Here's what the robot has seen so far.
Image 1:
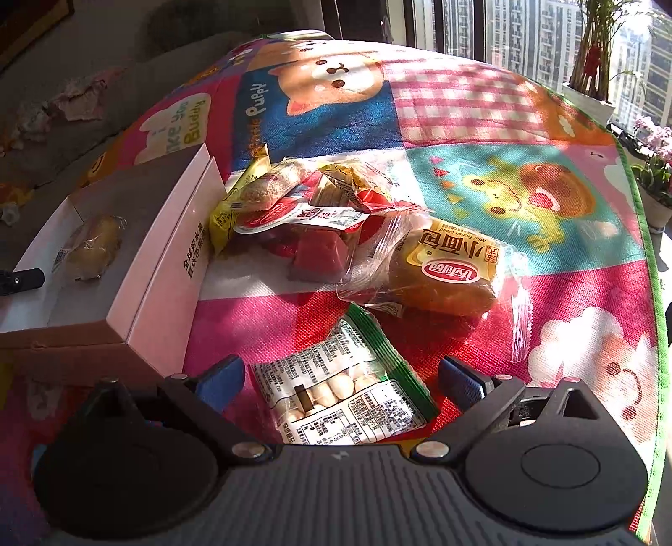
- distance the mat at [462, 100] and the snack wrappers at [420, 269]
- 29.2 centimetres
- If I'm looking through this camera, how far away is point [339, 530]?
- 3.7 centimetres
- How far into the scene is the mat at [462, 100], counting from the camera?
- 31.8 centimetres
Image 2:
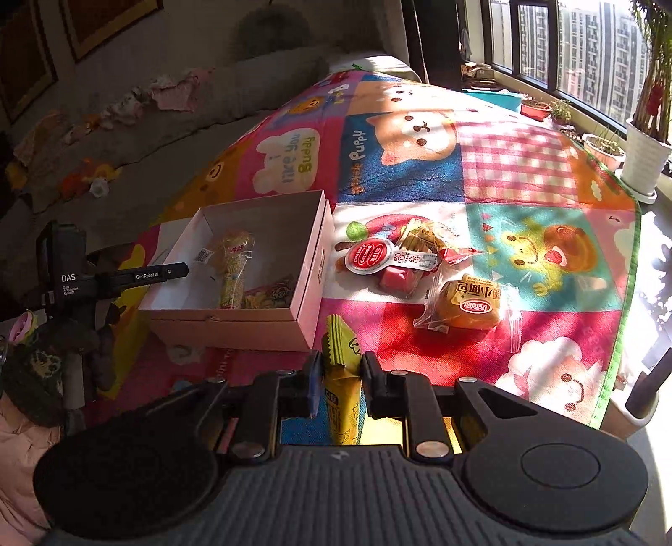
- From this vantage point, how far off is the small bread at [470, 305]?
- 27.5 centimetres
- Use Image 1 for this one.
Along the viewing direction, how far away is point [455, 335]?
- 16.7 centimetres
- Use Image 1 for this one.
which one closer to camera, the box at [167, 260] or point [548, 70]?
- the box at [167, 260]
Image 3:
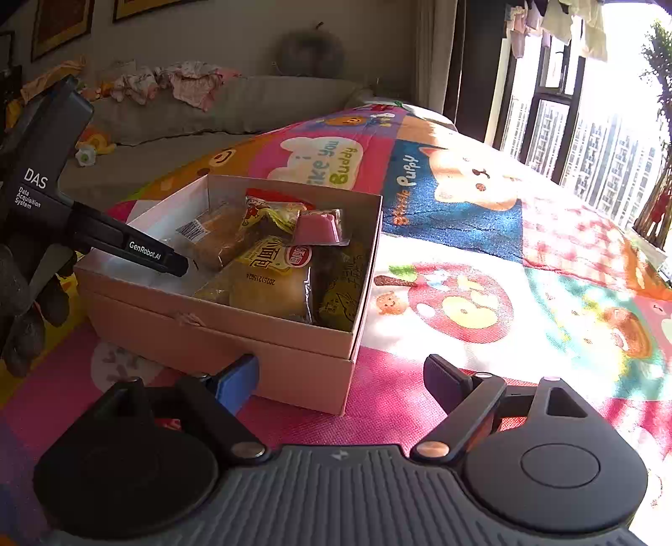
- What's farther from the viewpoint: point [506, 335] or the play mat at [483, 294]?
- the play mat at [483, 294]
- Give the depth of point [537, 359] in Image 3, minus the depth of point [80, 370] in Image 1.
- 8.6 centimetres
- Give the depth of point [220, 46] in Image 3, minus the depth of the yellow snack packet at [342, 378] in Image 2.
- 102.6 centimetres
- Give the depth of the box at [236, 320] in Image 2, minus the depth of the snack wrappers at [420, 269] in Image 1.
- 12.3 centimetres
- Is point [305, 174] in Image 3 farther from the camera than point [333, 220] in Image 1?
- yes
